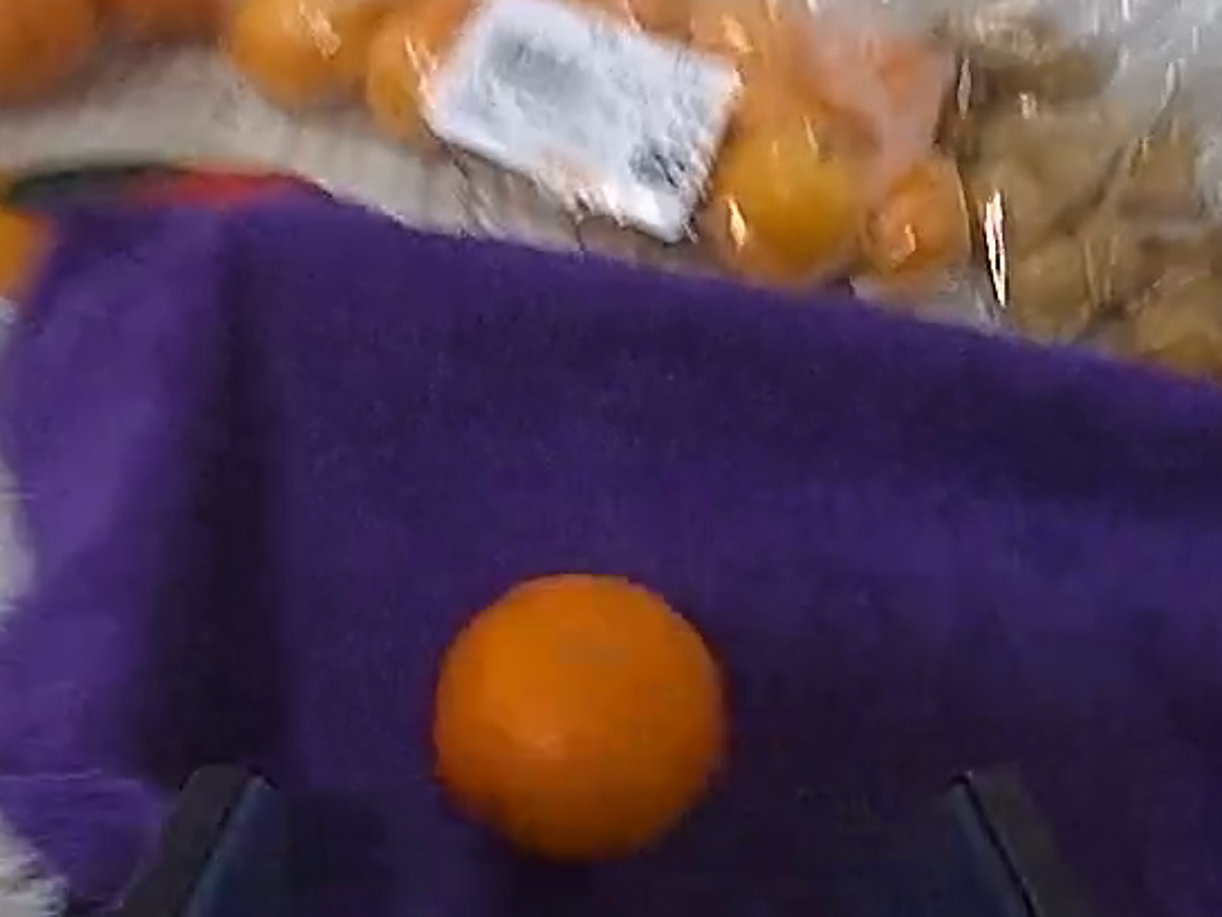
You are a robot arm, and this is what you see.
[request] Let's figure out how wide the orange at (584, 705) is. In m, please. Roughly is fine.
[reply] Best guess: 0.04m.
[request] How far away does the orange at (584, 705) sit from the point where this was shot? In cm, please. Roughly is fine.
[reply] Looks like 18cm.
